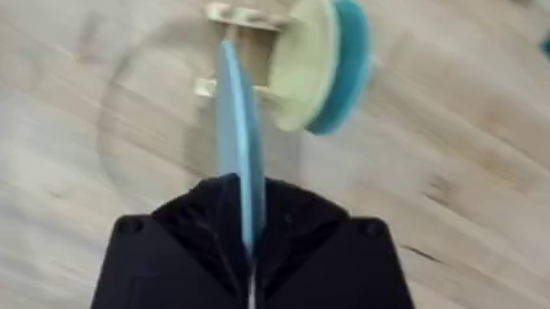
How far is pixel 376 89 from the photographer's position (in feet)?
1.610

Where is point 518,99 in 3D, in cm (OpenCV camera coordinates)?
(25.9, -5.9, 53.2)

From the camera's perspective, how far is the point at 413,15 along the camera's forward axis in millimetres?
482

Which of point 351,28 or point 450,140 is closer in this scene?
point 351,28

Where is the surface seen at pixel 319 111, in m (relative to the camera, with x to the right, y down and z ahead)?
(0.036, -0.035, 0.399)

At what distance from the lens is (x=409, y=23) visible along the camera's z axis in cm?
48.3

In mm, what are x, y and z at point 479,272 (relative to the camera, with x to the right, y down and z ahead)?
(234, 137, 572)

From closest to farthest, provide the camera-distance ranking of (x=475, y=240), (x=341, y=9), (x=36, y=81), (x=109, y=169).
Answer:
(x=341, y=9), (x=36, y=81), (x=109, y=169), (x=475, y=240)

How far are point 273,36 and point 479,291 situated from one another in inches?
15.05

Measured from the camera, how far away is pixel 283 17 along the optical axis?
433 millimetres

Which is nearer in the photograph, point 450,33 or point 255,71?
point 255,71

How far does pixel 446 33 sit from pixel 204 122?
0.845ft

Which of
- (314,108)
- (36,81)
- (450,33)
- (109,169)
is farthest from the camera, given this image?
(450,33)

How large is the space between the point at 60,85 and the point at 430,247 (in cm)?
41.9

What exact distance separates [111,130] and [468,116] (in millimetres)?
364

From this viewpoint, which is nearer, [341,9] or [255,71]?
[341,9]

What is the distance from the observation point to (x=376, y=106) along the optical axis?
0.495 m

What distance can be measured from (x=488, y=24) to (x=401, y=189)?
0.621ft

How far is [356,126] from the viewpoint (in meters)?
0.495

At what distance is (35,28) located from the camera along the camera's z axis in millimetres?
404

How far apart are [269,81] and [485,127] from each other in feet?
0.804

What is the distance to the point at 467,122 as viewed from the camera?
524 millimetres

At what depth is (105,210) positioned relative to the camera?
0.454 metres
